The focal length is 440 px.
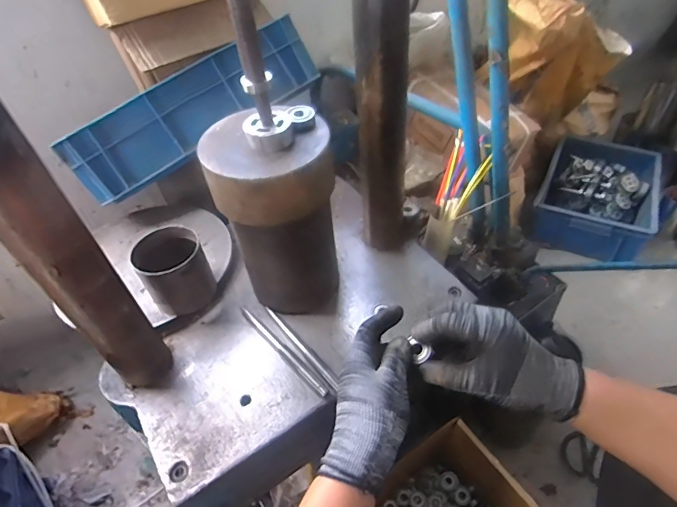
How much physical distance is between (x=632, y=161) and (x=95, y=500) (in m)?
1.625

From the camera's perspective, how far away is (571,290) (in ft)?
3.602

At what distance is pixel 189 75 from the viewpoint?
71.8 centimetres

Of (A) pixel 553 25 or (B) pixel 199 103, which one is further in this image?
(A) pixel 553 25

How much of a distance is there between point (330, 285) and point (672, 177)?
4.187 feet

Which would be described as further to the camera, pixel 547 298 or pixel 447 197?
pixel 547 298

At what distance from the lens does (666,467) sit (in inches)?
14.79

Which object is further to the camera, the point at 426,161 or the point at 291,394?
the point at 426,161

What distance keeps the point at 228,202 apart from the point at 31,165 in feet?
0.576

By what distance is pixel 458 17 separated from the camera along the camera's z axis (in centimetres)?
58.6

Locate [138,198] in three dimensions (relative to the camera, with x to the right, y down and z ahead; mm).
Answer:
(-479, -134, 1090)

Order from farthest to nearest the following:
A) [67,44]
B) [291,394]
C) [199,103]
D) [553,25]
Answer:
[553,25] > [67,44] > [199,103] > [291,394]

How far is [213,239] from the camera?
75.1cm

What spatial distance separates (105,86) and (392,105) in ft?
2.186

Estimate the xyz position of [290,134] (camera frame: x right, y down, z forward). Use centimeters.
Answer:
(-5.3, -13.3, 49.4)

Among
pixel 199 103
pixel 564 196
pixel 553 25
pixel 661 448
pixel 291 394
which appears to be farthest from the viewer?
pixel 564 196

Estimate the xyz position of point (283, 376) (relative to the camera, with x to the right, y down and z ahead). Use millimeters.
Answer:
(-70, 158, 579)

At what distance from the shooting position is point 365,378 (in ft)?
1.348

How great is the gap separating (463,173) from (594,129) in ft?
2.930

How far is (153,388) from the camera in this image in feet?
1.908

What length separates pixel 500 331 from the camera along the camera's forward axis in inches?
16.06

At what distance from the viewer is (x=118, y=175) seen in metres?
0.718

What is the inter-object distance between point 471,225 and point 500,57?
31.3 cm
